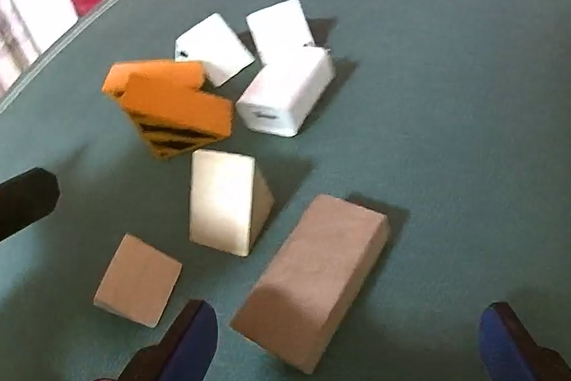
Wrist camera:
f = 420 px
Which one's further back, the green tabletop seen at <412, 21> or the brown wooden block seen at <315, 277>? The green tabletop
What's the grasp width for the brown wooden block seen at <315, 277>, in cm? 3.1 cm
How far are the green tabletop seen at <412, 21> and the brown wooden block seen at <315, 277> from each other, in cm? 18.3 cm
